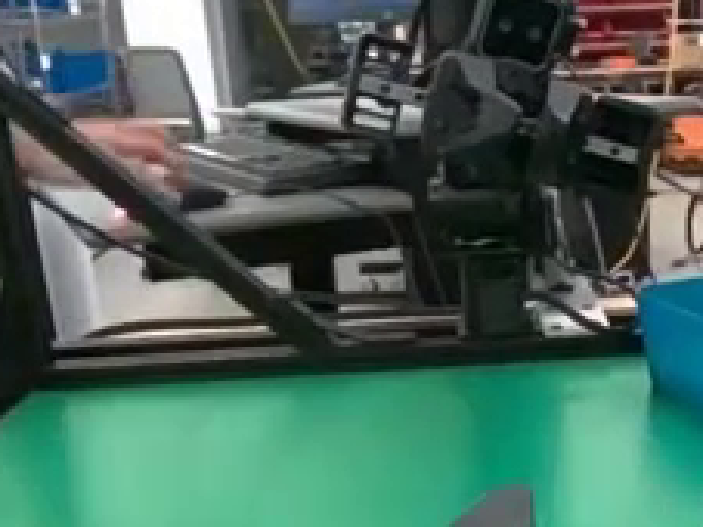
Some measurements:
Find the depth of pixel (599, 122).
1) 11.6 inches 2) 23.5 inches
2)
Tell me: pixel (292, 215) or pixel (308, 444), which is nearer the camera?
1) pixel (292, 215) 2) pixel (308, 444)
2)
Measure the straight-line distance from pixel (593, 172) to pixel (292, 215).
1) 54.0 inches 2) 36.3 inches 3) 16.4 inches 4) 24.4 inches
4)
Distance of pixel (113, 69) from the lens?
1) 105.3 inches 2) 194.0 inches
2)
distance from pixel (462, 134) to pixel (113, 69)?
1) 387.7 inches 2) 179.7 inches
2)
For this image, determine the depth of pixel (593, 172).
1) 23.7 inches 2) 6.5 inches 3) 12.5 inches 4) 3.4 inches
1)
